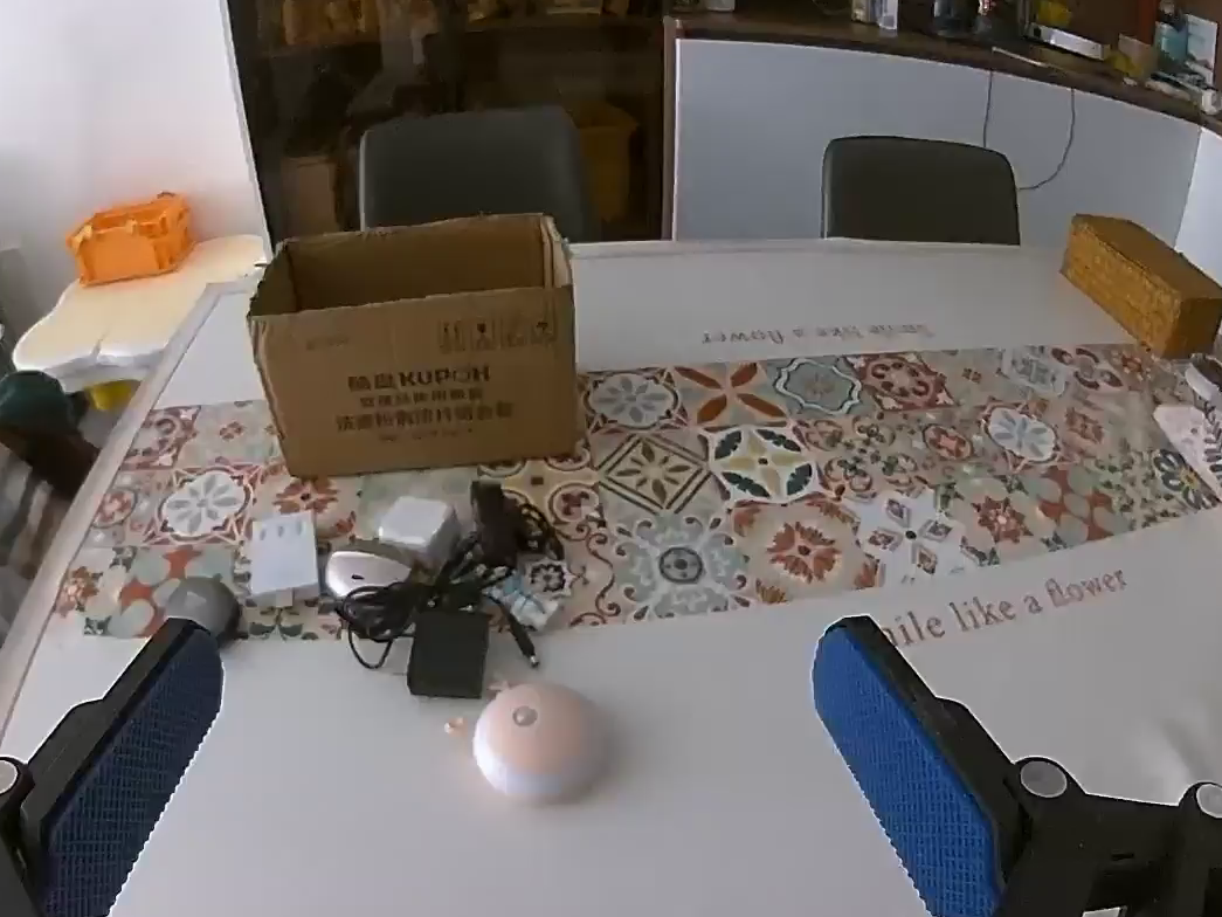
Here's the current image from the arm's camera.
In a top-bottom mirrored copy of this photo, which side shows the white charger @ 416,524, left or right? left
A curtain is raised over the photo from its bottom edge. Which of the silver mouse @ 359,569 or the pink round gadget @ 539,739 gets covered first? the pink round gadget
